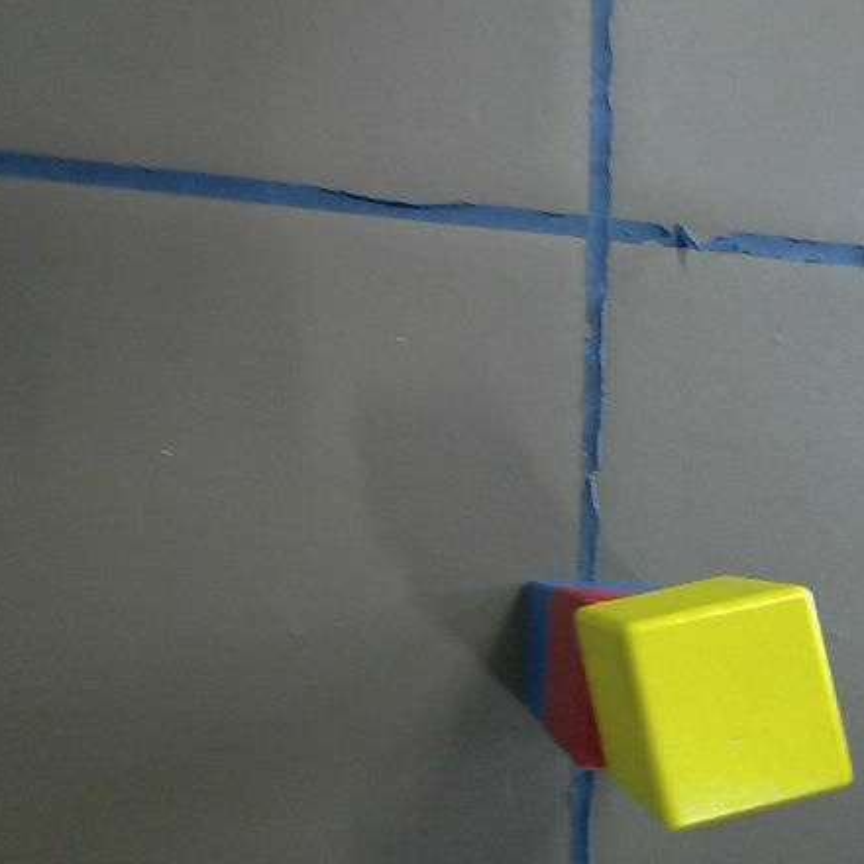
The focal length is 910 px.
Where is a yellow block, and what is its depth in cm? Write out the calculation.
Location: (715, 705)
Edge pixels: (598, 726), (829, 672)
Span in the image = sqrt((829 - 598)**2 + (726 - 672)**2) = 237 px
Real span ~ 6.3 cm
Distance from the camera = focal length * real span / span in the image = 910 * 6.3 / 237 = 24.2 cm
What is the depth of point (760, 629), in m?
0.231
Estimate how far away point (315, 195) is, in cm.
36.7
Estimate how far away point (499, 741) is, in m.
0.353
